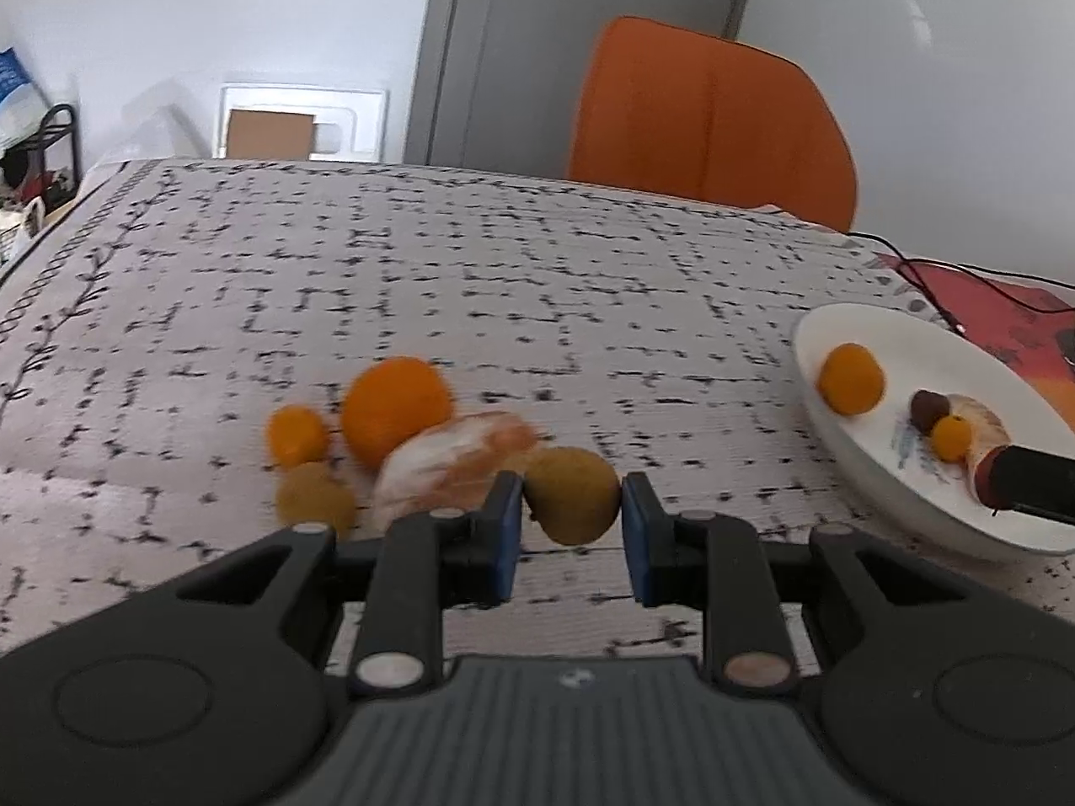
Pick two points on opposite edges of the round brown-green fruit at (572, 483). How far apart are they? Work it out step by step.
Real span ≈ 2.2 cm
Opposite edges: (572, 447), (572, 546)
Span in pixels = 546 - 447 = 99 px
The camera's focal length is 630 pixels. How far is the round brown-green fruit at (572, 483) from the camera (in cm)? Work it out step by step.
Depth = focal length × real span / span in pixels = 630 × 2.2 / 99 = 14.0 cm
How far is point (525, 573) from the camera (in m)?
0.199
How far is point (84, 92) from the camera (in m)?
1.241
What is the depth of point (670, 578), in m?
0.096
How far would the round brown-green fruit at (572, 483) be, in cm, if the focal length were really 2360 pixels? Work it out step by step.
Depth = focal length × real span / span in pixels = 2360 × 2.2 / 99 = 52.4 cm
